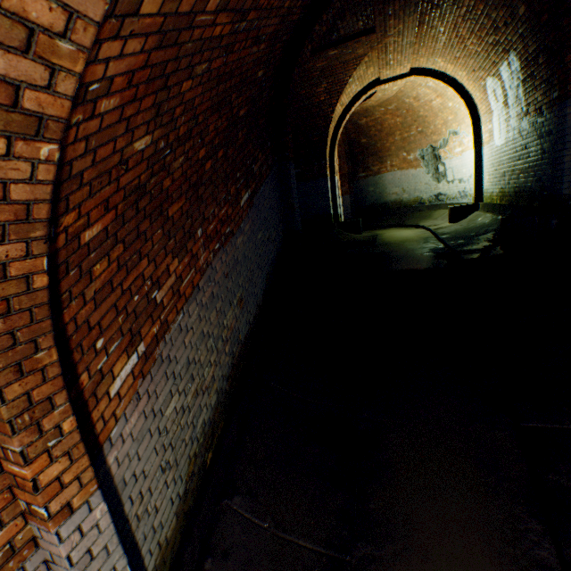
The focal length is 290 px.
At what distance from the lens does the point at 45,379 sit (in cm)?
145

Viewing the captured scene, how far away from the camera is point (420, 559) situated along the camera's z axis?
8.41ft

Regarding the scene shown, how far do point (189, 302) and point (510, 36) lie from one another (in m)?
7.33

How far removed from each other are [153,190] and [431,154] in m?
12.4

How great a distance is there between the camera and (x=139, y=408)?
7.54ft

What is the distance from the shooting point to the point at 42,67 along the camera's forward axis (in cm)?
87

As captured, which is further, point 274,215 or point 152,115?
point 274,215

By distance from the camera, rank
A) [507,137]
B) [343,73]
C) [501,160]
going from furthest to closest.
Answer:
[343,73] → [501,160] → [507,137]

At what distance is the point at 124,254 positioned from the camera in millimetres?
2115

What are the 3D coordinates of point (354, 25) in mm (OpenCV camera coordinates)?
(1394, -5241, 5754)

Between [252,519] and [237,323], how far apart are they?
6.91 feet

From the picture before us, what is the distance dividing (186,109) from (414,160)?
12.4 metres

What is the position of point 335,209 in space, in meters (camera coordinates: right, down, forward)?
(1.81, -2.73, 10.23)

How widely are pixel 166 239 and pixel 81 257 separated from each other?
2.89ft

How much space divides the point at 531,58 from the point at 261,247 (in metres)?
5.80

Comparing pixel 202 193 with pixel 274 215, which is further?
pixel 274 215

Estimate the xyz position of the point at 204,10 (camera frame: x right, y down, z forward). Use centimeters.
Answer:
(-50, -169, 175)

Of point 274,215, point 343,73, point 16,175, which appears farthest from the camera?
point 343,73

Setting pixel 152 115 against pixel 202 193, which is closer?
pixel 152 115

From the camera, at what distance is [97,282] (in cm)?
192

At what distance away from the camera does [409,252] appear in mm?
6809

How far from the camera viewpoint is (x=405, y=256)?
6.41 metres

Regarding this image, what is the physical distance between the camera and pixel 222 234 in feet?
11.6
